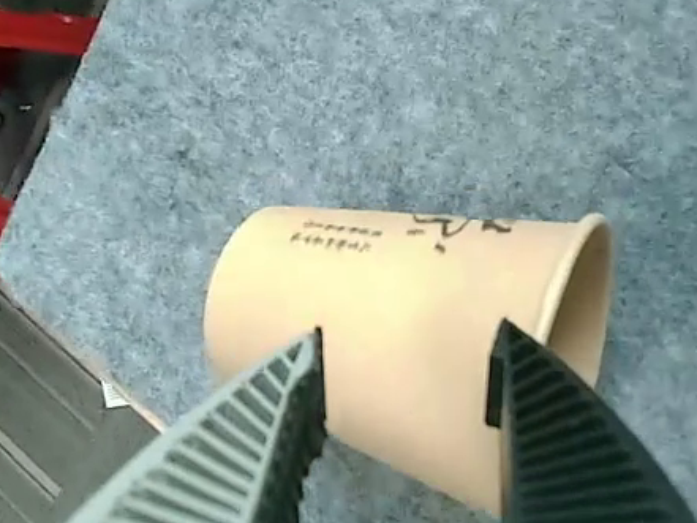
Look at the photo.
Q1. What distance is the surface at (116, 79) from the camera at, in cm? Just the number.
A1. 22.0

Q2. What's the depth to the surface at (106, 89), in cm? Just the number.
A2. 22.1

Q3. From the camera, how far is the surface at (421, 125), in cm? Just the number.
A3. 19.1

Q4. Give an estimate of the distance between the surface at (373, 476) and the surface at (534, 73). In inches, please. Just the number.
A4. 4.8

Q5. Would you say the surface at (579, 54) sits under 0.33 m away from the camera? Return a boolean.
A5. True

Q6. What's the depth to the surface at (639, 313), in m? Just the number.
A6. 0.179

